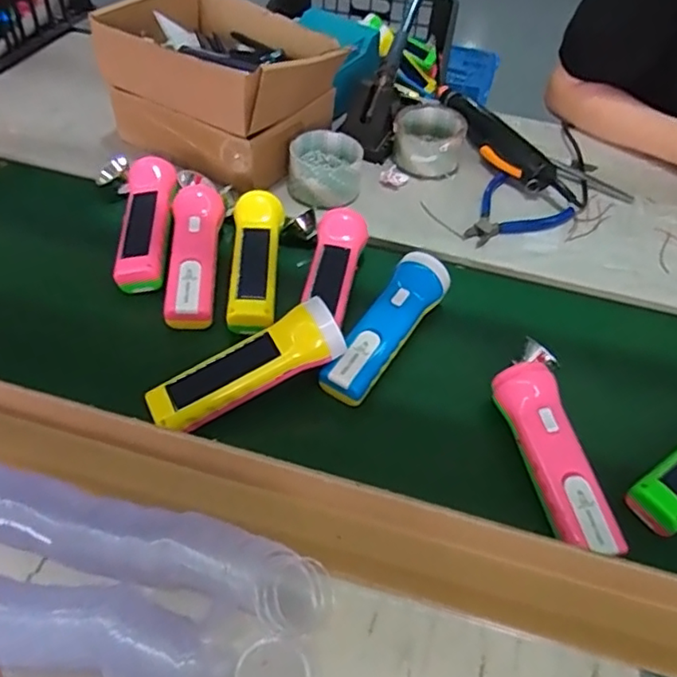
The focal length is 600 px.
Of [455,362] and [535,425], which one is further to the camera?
[455,362]

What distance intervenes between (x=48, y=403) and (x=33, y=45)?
2.313ft

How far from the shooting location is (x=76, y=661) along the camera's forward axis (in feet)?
1.156

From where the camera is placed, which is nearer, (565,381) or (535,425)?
(535,425)

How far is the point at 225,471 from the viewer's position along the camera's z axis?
0.436 m

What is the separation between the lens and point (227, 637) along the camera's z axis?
383 mm

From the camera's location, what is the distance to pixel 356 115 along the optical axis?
750 millimetres

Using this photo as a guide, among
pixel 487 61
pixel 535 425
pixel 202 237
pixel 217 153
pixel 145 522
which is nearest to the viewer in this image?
pixel 145 522

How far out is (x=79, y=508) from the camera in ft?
1.324

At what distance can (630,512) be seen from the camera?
0.470m

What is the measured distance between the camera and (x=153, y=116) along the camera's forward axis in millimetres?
679

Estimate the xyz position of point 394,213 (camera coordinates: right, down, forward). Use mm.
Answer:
(65, -145, 701)

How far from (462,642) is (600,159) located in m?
0.664

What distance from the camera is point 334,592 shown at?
407mm

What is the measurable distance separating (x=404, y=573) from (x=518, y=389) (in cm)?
17.2

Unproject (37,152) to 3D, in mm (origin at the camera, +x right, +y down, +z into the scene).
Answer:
(-358, -221, 716)

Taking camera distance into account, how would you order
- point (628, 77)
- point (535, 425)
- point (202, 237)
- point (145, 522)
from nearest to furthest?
point (145, 522) → point (535, 425) → point (202, 237) → point (628, 77)

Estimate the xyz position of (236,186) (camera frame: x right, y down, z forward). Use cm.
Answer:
(-11.4, -17.0, 67.5)

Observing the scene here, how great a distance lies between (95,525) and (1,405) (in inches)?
5.13

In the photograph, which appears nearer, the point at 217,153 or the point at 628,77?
the point at 217,153

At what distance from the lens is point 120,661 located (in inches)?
13.80

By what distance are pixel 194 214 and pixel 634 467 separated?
0.461 m

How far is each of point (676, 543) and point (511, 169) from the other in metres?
0.472
